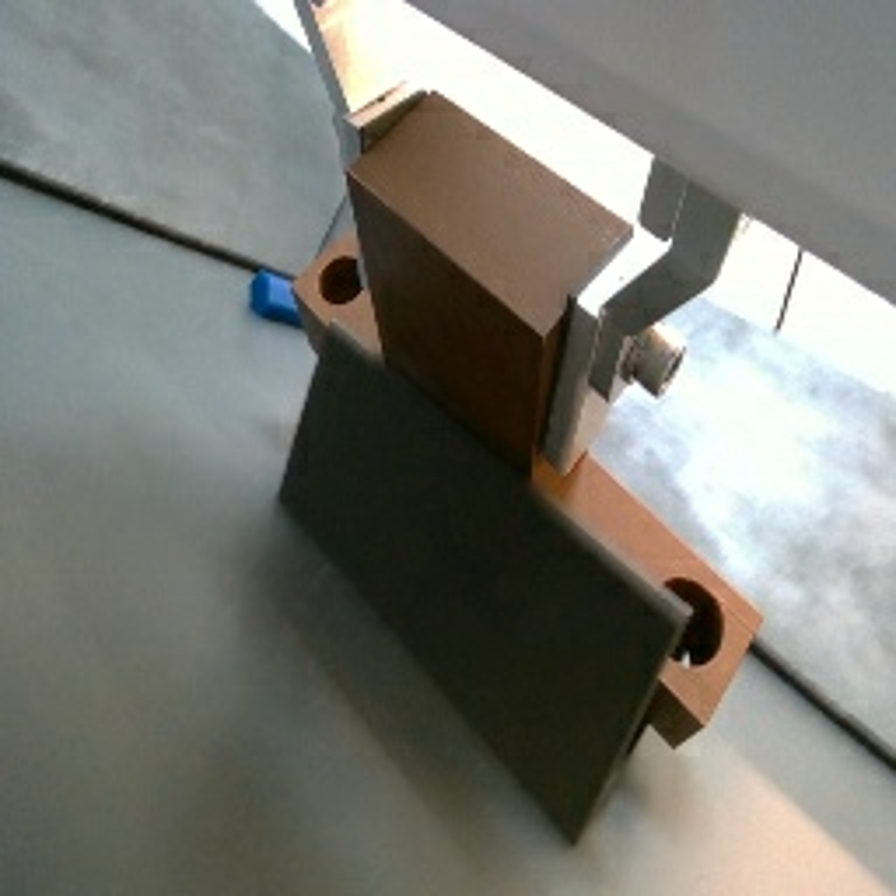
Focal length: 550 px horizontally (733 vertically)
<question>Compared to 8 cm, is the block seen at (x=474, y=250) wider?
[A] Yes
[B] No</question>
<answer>B</answer>
